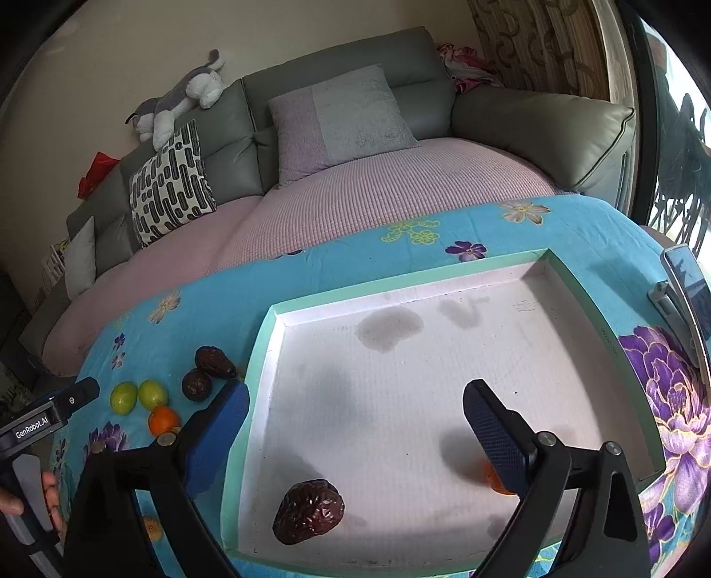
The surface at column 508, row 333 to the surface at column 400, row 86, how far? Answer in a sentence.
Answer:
Measured in 3D, the distance from the surface at column 508, row 333 to the surface at column 400, row 86 is 37.9 inches.
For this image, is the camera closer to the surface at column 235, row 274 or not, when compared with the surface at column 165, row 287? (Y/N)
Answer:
Y
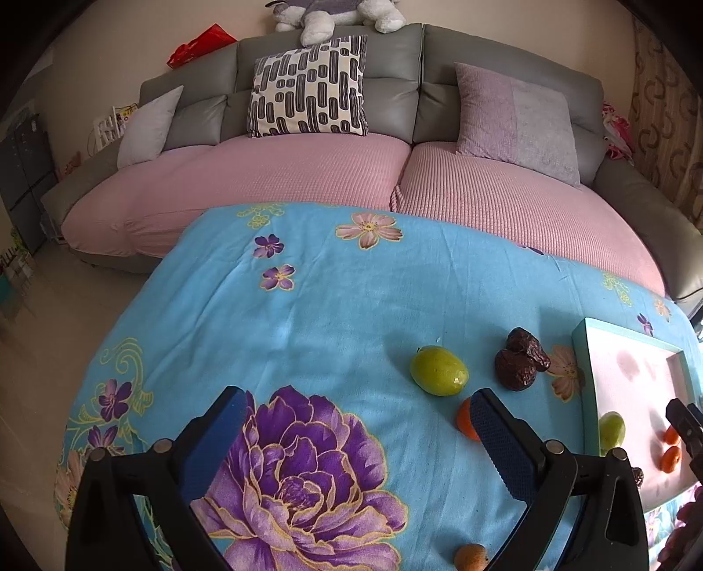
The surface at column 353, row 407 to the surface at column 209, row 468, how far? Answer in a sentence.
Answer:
Measured in 3D, the distance from the surface at column 353, row 407 to the surface at column 209, row 468 is 6.0 inches.
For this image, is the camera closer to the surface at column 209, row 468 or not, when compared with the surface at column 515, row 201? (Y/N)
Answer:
Y
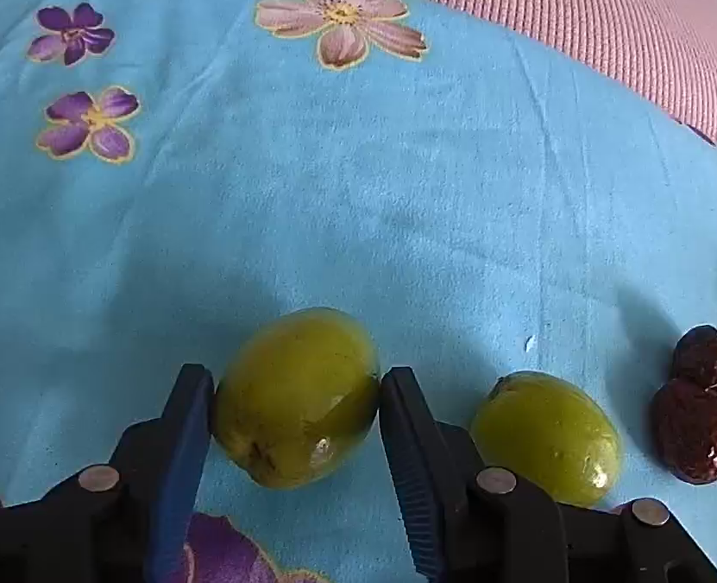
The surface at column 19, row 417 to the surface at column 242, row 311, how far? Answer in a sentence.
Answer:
Measured in 3D, the distance from the surface at column 19, row 417 to the surface at column 242, row 311 is 3.0 inches.
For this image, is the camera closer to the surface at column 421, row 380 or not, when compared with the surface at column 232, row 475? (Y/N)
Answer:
N
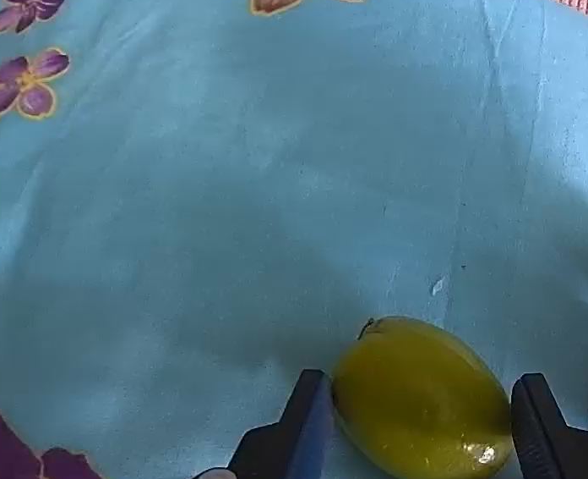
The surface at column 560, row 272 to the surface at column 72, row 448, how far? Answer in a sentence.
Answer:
Measured in 3D, the distance from the surface at column 560, row 272 to the surface at column 72, row 448 is 6.6 inches.
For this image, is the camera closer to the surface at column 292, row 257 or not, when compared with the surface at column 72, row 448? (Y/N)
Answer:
N
